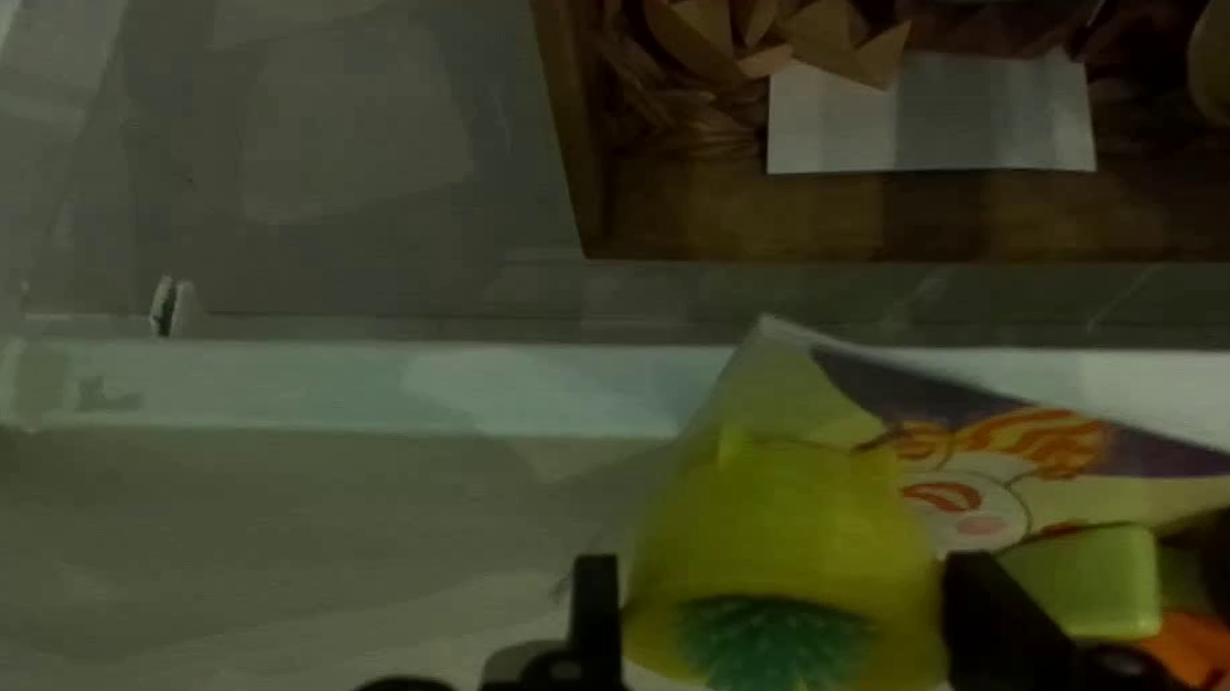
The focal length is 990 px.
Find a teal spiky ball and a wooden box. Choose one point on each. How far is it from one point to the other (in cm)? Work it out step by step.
Teal spiky ball: at (772, 649), depth ≈ 16.5 cm
Wooden box: at (1210, 205), depth ≈ 38.0 cm
Gap across the image ≈ 24.4 cm
Depth gap = 38.0 - 16.5 = 21.5 cm
Distance = √(gap across the image² + depth gap²) = √(24.4² + 21.5²) = 32.5 cm
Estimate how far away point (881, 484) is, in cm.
16.6
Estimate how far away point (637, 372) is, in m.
0.181
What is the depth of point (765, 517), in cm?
15.6
